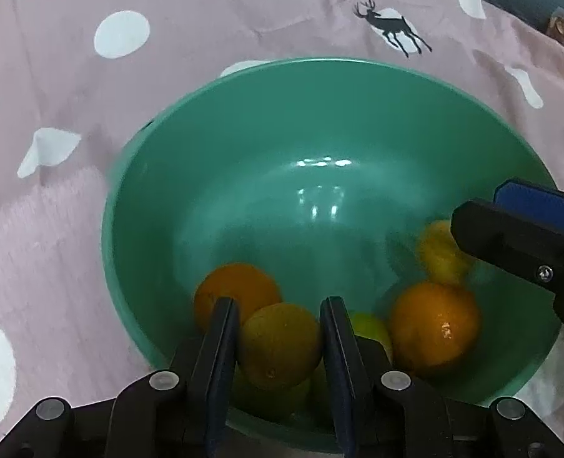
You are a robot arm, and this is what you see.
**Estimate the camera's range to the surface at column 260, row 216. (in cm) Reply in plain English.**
The z-distance from the camera to the surface at column 260, row 216 is 23.2 cm.

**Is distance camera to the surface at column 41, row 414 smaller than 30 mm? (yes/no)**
no

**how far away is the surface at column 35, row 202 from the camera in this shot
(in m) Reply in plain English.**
From the viewpoint of this photo, the surface at column 35, row 202 is 0.215 m away.

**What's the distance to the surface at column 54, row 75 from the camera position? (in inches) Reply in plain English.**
The surface at column 54, row 75 has a depth from the camera of 13.5 in.

